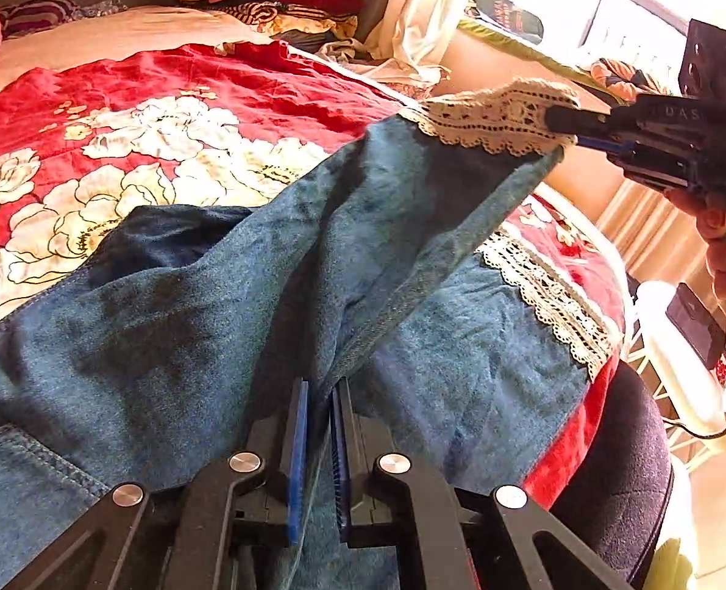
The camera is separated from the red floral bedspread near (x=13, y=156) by 20 cm.
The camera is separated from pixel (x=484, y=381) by 20 cm.
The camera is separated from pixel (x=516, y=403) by 20 cm.
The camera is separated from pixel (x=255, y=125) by 35 cm.
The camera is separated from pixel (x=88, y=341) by 12 cm.
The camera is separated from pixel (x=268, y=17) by 129 cm.
